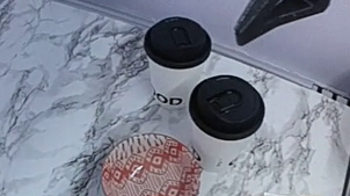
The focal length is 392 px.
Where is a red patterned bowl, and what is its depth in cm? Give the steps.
Position in the image: (149, 178)
Edges: (101, 179), (200, 179)
Size in pixels = 200 - 101 = 99 px
Real size ≈ 11.7 cm
Depth = focal length × real size / size in pixels = 392 × 11.7 / 99 = 46.3 cm
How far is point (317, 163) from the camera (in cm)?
53.6
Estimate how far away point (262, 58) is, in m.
0.699
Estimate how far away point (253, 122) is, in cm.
42.9
